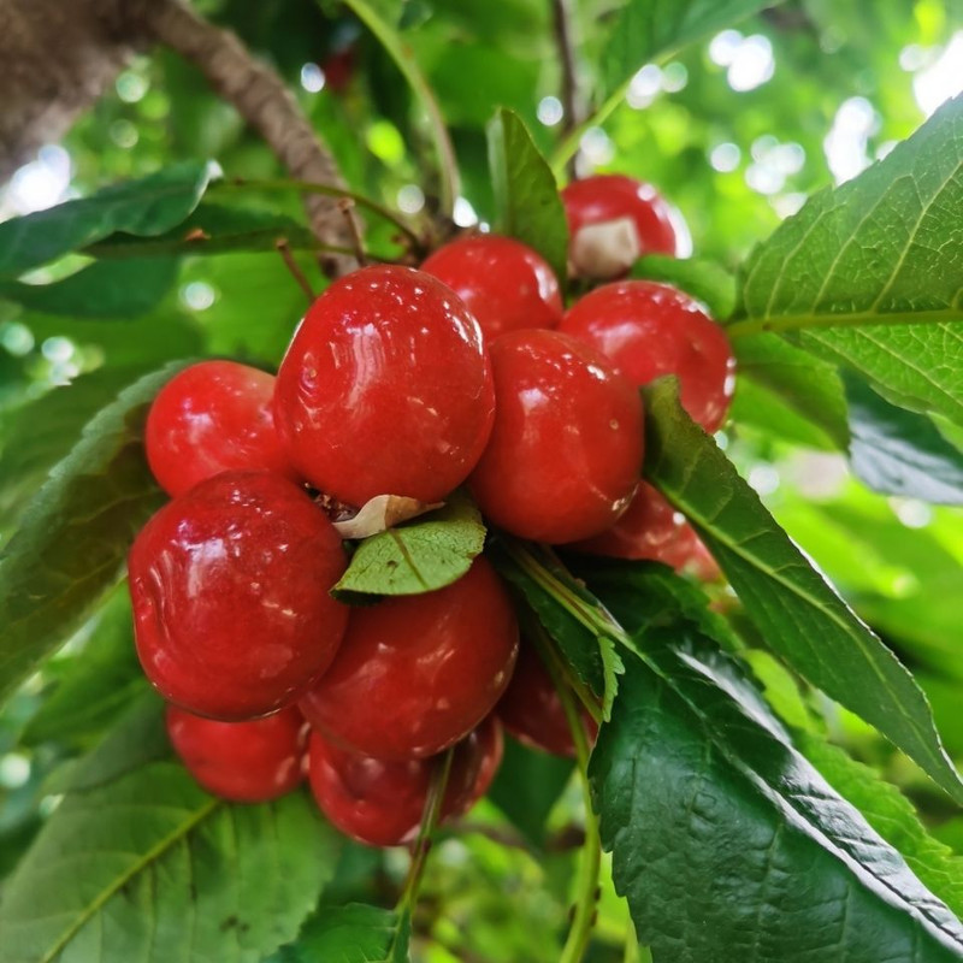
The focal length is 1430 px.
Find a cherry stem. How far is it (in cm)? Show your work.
Location: (325, 191)
Endpoints: (212, 184), (421, 240)
Size in pixels = √((421 - 212)² + (240 - 184)²) = 216 px
True size ≈ 2.7 cm
Distance = focal length × true size / size in pixels = 1430 × 2.7 / 216 = 17.9 cm
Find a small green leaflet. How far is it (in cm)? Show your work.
Location: (565, 615)
Endpoints: (507, 538), (618, 685)
Size in pixels = √((618 - 507)² + (685 - 538)²) = 184 px
True size ≈ 1.8 cm
Distance = focal length × true size / size in pixels = 1430 × 1.8 / 184 = 14.0 cm
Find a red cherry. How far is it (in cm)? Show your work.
Location: (236, 595)
Endpoints: (217, 718), (255, 472)
Size in pixels = √((255 - 217)² + (718 - 472)²) = 249 px
True size ≈ 2.3 cm
Distance = focal length × true size / size in pixels = 1430 × 2.3 / 249 = 13.2 cm
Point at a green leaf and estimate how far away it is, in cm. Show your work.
Location: (211, 235)
Endpoints: (86, 252), (305, 228)
Size in pixels = √((305 - 86)² + (252 - 228)²) = 220 px
True size ≈ 2.6 cm
Distance = focal length × true size / size in pixels = 1430 × 2.6 / 220 = 16.9 cm
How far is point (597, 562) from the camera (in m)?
0.160
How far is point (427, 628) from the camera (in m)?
0.141
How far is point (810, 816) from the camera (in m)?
0.133
